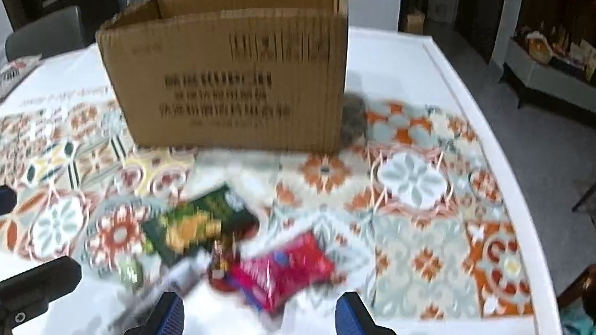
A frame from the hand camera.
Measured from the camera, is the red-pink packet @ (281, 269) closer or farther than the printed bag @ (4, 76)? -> closer
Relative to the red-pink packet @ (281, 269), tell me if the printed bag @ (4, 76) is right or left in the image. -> left
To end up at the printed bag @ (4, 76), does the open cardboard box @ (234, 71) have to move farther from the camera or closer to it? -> farther
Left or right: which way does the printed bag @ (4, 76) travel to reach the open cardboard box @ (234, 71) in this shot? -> right
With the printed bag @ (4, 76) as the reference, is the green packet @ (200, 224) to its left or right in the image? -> right
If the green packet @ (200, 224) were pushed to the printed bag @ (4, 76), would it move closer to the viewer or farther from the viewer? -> farther
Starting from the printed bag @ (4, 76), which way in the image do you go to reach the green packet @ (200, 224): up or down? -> down
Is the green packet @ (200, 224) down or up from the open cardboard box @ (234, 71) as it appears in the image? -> down
